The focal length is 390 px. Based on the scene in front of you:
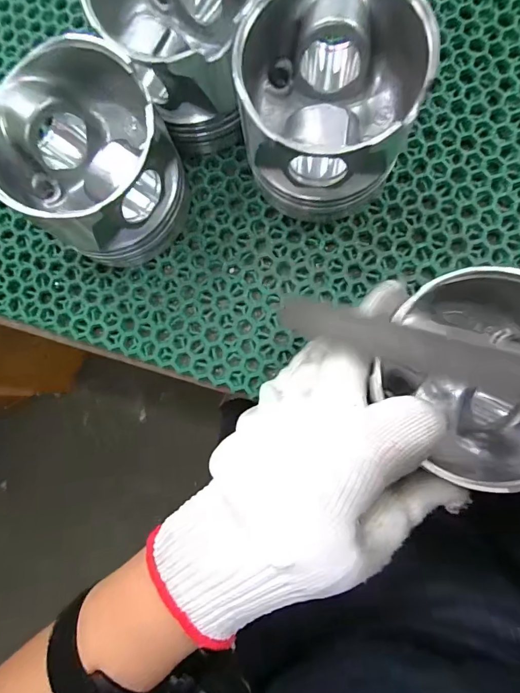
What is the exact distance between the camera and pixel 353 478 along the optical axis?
0.149 m

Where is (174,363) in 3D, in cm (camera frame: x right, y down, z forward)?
(-5.4, 1.1, 23.9)

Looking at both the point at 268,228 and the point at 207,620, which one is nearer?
the point at 207,620

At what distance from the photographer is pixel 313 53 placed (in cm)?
20.9

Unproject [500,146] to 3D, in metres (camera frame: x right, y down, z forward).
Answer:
(0.144, -0.119, 0.240)

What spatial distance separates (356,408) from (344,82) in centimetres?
16.6

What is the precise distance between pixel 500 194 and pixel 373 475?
19.2cm

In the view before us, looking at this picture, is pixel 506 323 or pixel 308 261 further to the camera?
pixel 308 261

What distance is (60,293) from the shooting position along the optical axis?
250 mm

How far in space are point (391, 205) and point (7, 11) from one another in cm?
30.3

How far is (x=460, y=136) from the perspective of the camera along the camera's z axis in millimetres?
243

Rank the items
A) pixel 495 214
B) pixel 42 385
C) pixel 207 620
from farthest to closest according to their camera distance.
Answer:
pixel 42 385, pixel 495 214, pixel 207 620

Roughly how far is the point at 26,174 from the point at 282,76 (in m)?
0.149

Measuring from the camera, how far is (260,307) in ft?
0.791

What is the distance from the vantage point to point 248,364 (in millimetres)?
237

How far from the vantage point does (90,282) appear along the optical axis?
25.0 centimetres

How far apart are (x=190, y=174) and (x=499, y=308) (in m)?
0.195

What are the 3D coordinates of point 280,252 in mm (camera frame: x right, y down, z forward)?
(12, -59, 244)

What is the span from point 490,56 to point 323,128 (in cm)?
15.4

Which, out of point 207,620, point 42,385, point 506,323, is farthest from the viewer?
point 42,385

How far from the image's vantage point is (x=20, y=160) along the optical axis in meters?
0.206

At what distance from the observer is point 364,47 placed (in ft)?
0.628
